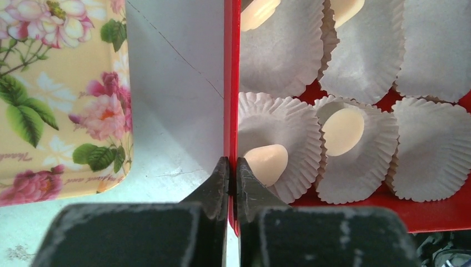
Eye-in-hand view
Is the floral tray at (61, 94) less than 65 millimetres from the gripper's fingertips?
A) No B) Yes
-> A
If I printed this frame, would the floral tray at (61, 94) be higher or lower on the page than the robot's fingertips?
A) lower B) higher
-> B
